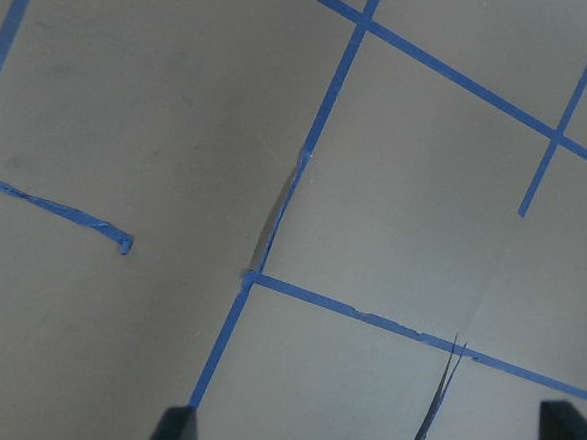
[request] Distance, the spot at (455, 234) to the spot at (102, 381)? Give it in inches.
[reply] 13.5 in
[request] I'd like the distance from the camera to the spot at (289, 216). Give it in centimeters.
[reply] 48.5 cm
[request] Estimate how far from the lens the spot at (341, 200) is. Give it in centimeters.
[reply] 49.5 cm
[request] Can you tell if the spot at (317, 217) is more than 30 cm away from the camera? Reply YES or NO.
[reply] YES
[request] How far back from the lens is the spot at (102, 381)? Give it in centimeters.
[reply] 47.3 cm
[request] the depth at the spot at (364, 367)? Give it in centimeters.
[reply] 53.8 cm
